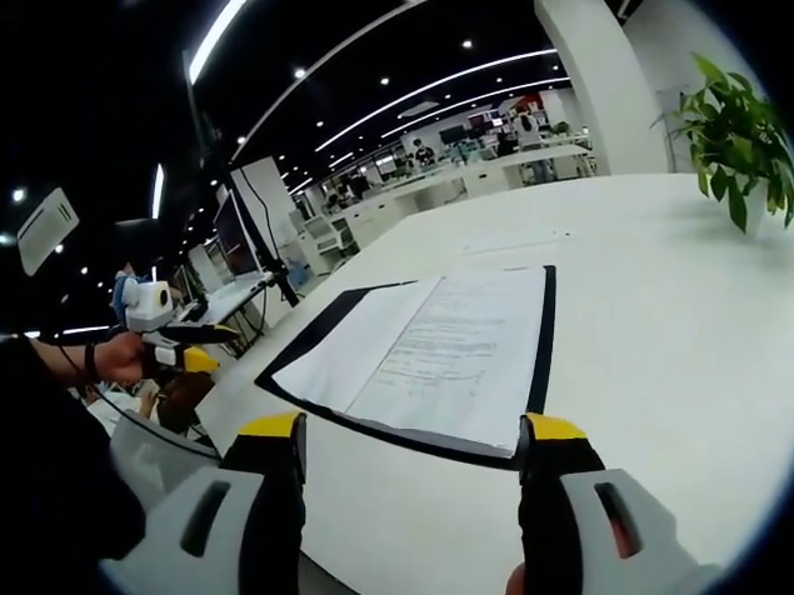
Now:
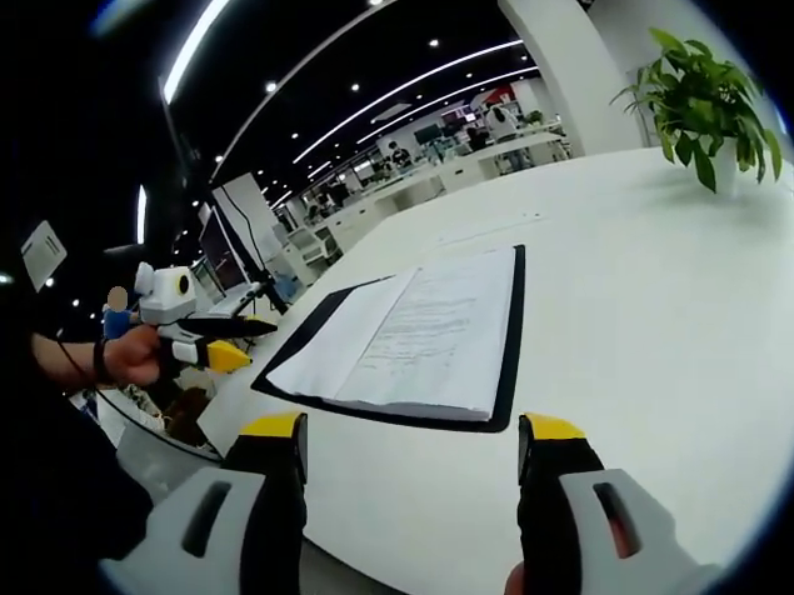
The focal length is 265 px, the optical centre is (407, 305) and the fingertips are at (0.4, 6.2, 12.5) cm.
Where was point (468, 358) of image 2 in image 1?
[495, 389]
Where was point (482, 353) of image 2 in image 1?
[509, 384]
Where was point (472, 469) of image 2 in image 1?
[490, 507]
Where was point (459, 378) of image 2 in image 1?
[485, 410]
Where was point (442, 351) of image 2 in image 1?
[466, 377]
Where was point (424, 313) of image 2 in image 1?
[447, 329]
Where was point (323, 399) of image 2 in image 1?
[332, 410]
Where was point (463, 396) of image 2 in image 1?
[488, 431]
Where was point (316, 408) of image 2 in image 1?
[324, 418]
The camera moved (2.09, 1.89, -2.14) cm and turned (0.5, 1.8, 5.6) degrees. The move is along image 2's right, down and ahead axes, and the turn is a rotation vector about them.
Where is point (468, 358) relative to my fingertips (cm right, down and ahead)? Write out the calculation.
Match in image 1: (495, 389)
Lens distortion: too large to triangulate
Depth ~ 24.2 cm
Right of the camera ~ 5.8 cm
Down from the camera ~ 5.1 cm
Offset = (right, down, depth) - fingertips = (5.8, 5.1, 24.2) - (0.4, 6.2, 12.5) = (5.4, -1.1, 11.7) cm
Is that point where the fingertips would close? no
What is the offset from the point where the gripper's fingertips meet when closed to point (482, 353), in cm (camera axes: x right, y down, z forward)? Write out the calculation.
Match in image 1: (509, 384)
Lens distortion: too large to triangulate
Depth ~ 24.2 cm
Right of the camera ~ 7.1 cm
Down from the camera ~ 4.6 cm
Offset = (right, down, depth) - fingertips = (7.1, 4.6, 24.2) - (0.4, 6.2, 12.5) = (6.7, -1.6, 11.7) cm
Is that point where the fingertips would close? no
